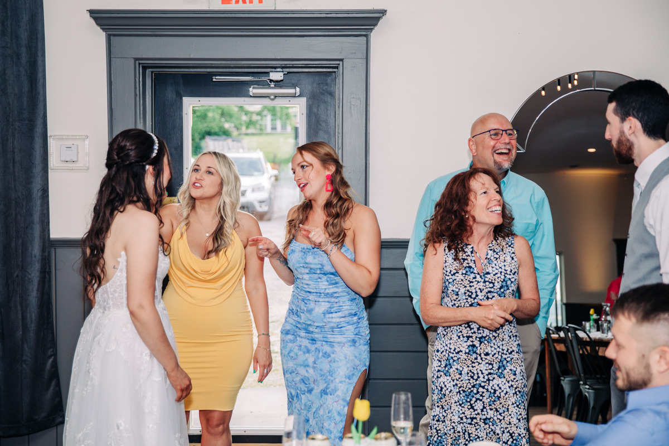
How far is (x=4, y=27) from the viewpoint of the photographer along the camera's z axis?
3.03 m

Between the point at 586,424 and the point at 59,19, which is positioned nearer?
the point at 586,424

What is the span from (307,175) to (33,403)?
2.03 meters

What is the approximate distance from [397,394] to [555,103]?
8.16 feet

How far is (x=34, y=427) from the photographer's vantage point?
3.09m

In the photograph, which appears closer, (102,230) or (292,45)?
(102,230)

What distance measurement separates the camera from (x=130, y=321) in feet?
6.57

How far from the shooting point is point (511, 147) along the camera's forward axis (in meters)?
2.80

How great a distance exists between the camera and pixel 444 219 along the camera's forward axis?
234 cm

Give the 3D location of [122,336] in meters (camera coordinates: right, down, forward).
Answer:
(-0.75, 0.40, 1.98)

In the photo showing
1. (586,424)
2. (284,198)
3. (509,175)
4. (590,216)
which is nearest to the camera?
(586,424)

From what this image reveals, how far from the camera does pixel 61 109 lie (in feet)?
10.6

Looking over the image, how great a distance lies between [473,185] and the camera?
232 cm

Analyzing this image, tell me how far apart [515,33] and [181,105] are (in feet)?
6.62

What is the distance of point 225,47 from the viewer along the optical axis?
3.23 metres

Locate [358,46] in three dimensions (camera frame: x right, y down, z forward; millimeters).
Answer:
(139, -1014, 3219)

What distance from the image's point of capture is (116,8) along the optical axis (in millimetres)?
3221

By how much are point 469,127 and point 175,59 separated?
1750 mm

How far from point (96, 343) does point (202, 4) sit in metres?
2.08

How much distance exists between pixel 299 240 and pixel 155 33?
62.6 inches

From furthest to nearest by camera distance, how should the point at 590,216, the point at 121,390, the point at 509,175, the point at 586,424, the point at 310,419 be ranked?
the point at 590,216 > the point at 509,175 > the point at 310,419 > the point at 121,390 > the point at 586,424

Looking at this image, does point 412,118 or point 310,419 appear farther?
point 412,118

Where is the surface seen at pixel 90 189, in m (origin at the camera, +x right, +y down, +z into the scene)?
(-1.41, -0.19, 3.23)
